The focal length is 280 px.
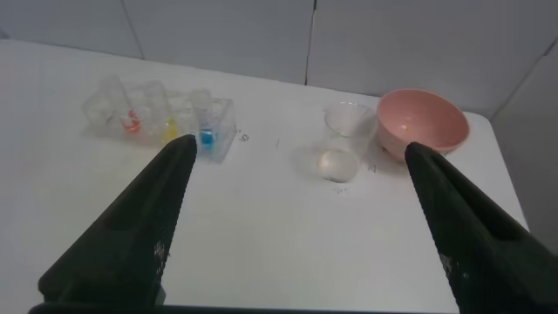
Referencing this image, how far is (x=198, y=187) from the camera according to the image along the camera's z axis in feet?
1.48

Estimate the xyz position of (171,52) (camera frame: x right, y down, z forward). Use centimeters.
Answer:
(-24.4, -24.8, 65.1)

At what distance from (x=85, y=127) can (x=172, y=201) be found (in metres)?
0.56

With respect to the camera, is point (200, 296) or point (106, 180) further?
point (106, 180)

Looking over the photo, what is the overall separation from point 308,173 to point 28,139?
514 mm

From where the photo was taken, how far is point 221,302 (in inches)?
13.57

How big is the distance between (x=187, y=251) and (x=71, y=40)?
2.120ft

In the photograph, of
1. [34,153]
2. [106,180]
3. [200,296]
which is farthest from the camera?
[34,153]

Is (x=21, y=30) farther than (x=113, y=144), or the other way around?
(x=21, y=30)

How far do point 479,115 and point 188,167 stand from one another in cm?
66.4

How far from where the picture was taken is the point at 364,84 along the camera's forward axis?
23.51 inches

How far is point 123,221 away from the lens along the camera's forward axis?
0.08 metres

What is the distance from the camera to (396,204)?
43.9cm

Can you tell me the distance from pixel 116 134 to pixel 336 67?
45.1cm

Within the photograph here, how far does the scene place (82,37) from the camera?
677 millimetres

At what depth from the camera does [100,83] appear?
626 mm

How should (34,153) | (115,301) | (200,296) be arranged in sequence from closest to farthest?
(115,301), (200,296), (34,153)

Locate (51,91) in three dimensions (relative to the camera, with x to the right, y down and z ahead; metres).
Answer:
(-0.487, -0.149, 0.606)

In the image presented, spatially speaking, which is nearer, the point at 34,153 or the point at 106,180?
the point at 106,180

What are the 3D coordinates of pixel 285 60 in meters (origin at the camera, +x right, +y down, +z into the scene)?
(0.018, -0.211, 0.600)

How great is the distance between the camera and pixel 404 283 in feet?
1.19

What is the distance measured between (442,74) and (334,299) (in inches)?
18.20

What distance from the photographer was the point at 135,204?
8.1 centimetres
